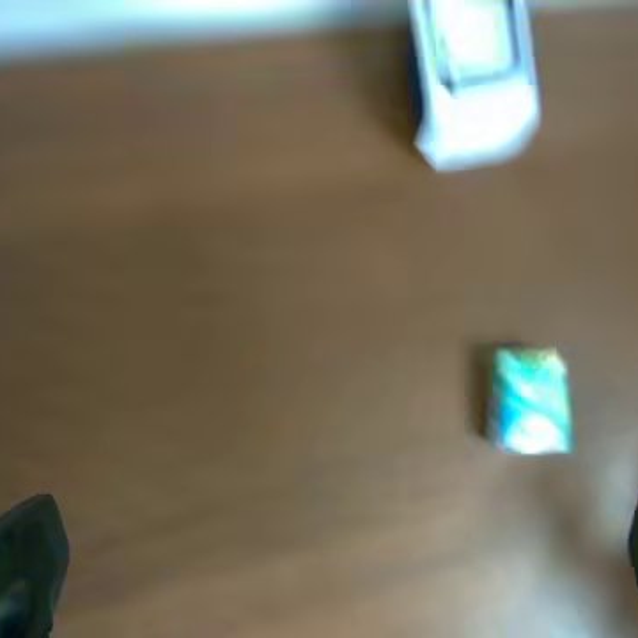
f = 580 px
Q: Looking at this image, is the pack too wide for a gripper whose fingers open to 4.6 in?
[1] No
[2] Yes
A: 1
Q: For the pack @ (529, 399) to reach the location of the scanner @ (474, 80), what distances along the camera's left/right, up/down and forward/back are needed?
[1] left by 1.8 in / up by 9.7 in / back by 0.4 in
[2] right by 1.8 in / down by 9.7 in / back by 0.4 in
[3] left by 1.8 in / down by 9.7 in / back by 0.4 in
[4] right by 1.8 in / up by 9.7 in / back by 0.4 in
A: 1
